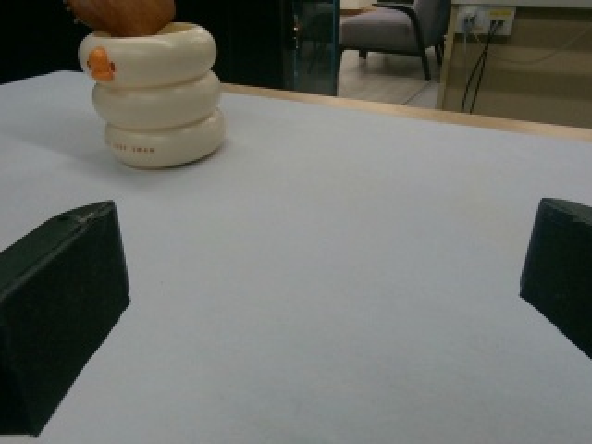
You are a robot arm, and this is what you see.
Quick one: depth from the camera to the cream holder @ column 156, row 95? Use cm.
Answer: Estimated at 29.6 centimetres.
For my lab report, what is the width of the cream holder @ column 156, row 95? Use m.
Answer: Looks like 0.094 metres.
